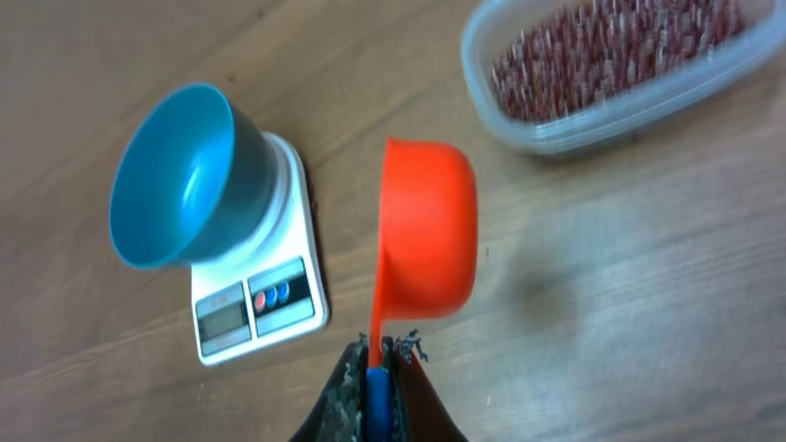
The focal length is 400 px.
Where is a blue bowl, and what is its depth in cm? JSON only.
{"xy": [192, 192], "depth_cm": 41.9}
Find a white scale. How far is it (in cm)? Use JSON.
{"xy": [258, 289], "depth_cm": 36.4}
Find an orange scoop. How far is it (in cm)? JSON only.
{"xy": [430, 194], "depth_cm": 9.2}
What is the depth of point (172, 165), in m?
0.409
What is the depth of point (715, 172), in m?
0.239
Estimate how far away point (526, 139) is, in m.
0.225
